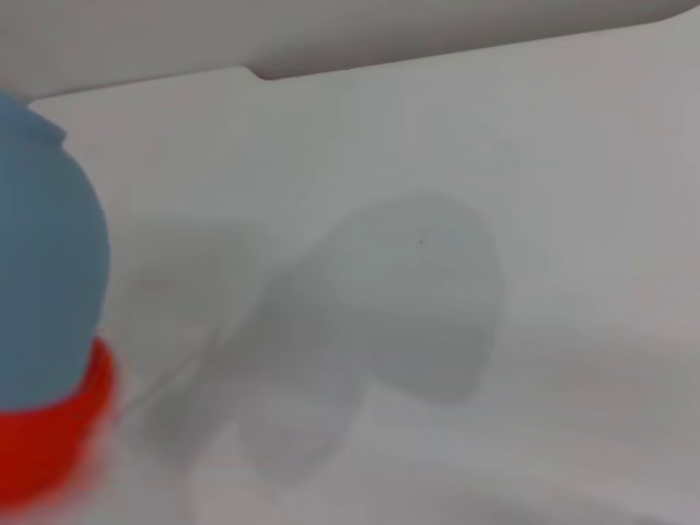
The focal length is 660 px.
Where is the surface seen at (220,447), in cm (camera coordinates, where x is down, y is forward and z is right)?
(10.3, 37.2, -7.6)

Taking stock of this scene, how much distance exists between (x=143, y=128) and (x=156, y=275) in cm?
19.2

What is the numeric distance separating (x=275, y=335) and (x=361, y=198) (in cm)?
10.2

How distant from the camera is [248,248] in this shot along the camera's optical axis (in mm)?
453

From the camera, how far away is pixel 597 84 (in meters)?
0.368

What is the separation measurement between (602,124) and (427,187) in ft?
0.333

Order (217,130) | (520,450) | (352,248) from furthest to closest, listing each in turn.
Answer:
(217,130) → (352,248) → (520,450)

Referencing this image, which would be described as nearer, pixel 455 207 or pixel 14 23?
pixel 455 207

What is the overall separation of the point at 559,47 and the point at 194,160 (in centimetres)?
29.8

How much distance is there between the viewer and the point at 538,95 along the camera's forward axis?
38.7 cm

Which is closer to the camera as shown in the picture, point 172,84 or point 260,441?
point 260,441

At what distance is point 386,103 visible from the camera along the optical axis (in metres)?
0.456

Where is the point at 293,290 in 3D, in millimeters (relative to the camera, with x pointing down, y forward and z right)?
(16, 409, -40)

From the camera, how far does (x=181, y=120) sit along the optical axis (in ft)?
1.942

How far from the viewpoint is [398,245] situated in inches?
15.08

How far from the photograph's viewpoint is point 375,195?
0.416m

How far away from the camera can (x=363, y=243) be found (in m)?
0.399

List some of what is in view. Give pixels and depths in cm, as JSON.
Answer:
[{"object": "table", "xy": [525, 165], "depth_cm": 36.5}]
